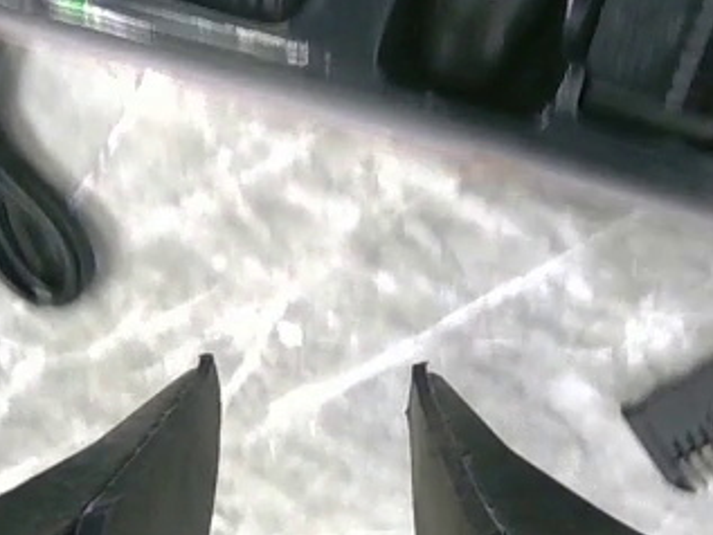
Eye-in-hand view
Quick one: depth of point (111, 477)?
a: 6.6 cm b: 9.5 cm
b
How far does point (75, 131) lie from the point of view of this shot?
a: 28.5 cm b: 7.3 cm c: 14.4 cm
a
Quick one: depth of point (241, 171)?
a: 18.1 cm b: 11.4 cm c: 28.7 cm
c
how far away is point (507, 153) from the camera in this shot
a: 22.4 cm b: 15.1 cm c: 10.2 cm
a
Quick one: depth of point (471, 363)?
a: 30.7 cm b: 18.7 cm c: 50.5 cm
a
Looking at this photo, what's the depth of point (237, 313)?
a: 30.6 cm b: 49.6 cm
a
